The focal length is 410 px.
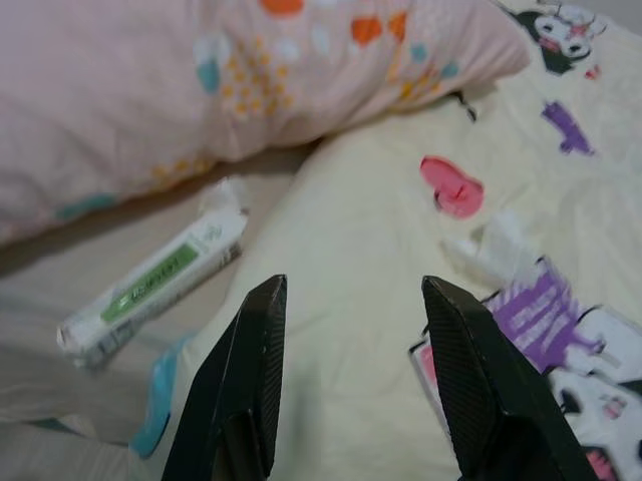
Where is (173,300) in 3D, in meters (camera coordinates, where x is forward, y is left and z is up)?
(0.291, 0.107, -0.046)

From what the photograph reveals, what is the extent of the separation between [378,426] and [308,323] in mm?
78

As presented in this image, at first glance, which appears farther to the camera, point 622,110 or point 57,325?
point 622,110

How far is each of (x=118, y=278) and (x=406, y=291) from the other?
0.693 feet

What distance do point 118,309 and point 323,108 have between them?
20.6 centimetres

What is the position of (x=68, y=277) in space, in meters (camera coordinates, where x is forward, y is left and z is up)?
(0.290, 0.182, -0.029)

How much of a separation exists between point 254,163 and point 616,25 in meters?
0.817

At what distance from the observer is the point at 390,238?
32.2 centimetres

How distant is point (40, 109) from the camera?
234 millimetres

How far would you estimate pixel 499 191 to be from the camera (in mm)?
409

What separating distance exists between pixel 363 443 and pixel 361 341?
0.062m

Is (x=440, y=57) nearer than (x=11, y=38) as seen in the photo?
No

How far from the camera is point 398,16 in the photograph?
1.159ft

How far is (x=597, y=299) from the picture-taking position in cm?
35.5

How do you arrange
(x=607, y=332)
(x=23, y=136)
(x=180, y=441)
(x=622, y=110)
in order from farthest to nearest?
(x=622, y=110)
(x=607, y=332)
(x=23, y=136)
(x=180, y=441)

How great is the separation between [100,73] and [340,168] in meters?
0.187

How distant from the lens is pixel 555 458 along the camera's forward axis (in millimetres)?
61

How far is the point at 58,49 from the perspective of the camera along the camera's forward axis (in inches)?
9.53

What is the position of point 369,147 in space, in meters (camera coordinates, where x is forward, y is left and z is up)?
(0.373, -0.044, 0.082)

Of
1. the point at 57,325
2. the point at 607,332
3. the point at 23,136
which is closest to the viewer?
the point at 23,136

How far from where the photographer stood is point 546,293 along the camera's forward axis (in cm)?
33.4

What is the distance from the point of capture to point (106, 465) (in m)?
0.656

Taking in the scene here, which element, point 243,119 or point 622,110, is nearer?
point 243,119
